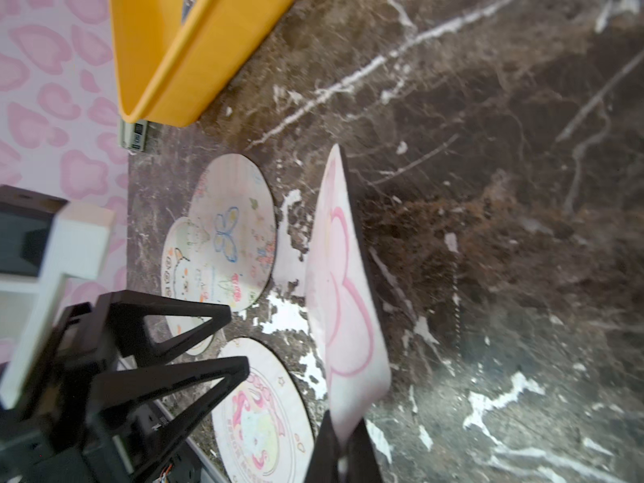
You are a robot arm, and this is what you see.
Which is the closer of the two, the spot at (549,222) or the spot at (101,74)?
The spot at (549,222)
What is the distance between the camera and the spot at (86,445)? Round it.
14 cm
Depth reading at the spot at (477,255)? Round it.
15 cm
Could you figure out which of the spot at (528,50) and the spot at (292,222) is farther away?
The spot at (292,222)
